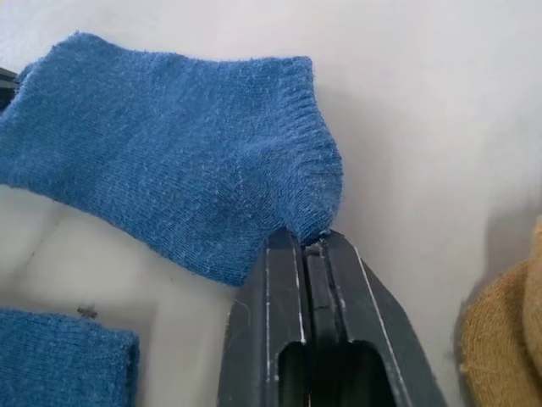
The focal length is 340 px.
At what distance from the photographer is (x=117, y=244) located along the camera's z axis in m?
0.114

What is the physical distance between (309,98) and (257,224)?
0.046 metres

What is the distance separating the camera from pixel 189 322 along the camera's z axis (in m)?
0.101

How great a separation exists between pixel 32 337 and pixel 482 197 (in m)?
0.139

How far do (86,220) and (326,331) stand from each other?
91 millimetres

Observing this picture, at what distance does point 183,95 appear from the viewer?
130 millimetres

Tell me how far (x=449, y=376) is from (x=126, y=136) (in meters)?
0.126

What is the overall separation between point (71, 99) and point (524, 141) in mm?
164

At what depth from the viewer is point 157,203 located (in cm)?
10.7

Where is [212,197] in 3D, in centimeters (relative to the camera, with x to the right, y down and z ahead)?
(-1.7, -0.2, 10.4)

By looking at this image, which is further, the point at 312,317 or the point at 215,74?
the point at 215,74

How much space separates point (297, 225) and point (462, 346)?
55 mm

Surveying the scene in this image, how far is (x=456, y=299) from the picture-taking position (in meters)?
0.095

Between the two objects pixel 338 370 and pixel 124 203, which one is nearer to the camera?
pixel 338 370

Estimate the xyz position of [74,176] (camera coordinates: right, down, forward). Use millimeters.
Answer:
(-67, -9, 116)

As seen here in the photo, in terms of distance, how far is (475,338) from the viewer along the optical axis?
87 millimetres

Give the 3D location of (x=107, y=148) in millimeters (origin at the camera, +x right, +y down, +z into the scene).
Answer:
(-58, -20, 120)

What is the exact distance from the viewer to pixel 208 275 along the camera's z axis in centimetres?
9.8

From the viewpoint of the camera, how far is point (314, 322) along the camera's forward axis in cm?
6.3

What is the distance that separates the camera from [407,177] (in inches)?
4.51

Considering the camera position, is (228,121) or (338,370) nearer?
(338,370)
